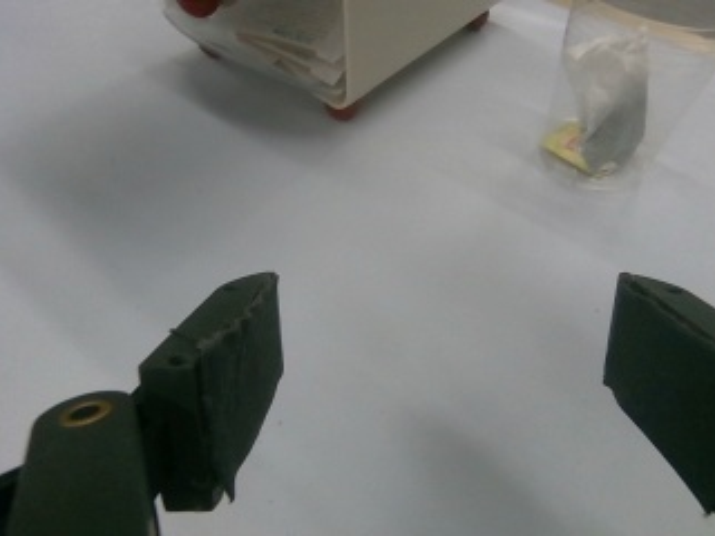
Operator: Which is the far one, the spot at pixel 213,403 or the spot at pixel 128,123?
Robot: The spot at pixel 128,123
Operator: quick check: the spot at pixel 387,50 or the spot at pixel 642,262 closer to cam?
Robot: The spot at pixel 642,262
Operator: Distance of the spot at pixel 302,353 from the lens?
Robot: 6.5 inches
Operator: Distance between the spot at pixel 642,262 and the spot at pixel 387,50 please
Robot: 5.5 inches
